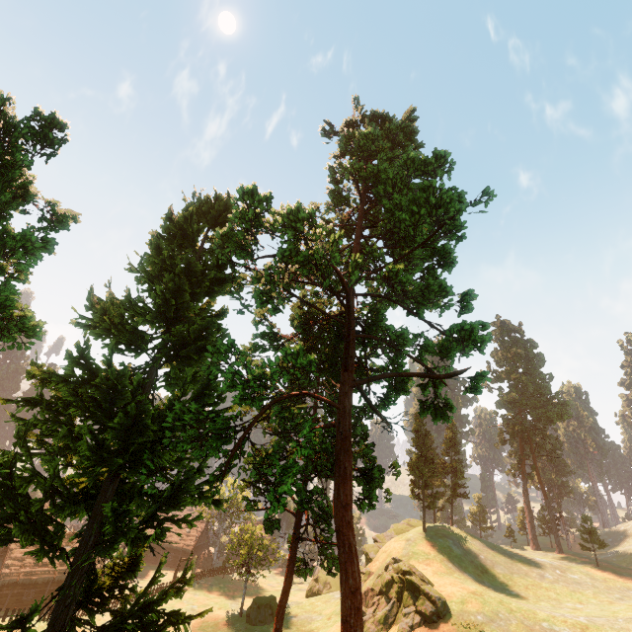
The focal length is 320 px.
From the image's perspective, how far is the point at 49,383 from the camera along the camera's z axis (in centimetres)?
1190

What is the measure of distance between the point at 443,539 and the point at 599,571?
21278 millimetres

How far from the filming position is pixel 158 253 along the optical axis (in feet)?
54.7

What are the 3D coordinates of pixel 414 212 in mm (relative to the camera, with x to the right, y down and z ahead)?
(4878, -5123, 15688)

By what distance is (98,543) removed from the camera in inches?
478

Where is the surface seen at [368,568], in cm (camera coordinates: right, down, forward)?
(698, 3333, 4175)

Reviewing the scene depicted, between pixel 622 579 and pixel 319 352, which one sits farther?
pixel 622 579

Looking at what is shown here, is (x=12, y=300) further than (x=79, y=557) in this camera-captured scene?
No

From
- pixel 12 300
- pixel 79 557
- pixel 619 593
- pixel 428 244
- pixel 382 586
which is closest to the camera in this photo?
pixel 12 300

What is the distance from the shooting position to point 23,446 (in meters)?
11.6

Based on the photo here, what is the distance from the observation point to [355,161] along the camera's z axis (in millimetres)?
21156

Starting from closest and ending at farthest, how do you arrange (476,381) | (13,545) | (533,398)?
(476,381) < (13,545) < (533,398)

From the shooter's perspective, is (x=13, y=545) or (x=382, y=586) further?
(x=13, y=545)

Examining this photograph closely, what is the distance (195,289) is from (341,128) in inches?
734

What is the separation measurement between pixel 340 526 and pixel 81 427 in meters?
10.1

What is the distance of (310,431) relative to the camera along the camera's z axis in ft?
38.4

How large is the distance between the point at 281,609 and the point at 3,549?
5271 cm

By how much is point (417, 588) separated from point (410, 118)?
135ft

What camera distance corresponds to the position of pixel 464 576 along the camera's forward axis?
119 feet

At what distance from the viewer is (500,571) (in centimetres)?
3956

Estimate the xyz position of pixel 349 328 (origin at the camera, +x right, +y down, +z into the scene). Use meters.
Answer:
(1.43, 0.53, 13.69)

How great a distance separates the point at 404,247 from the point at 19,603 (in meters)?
65.1

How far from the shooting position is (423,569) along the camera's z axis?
118 ft
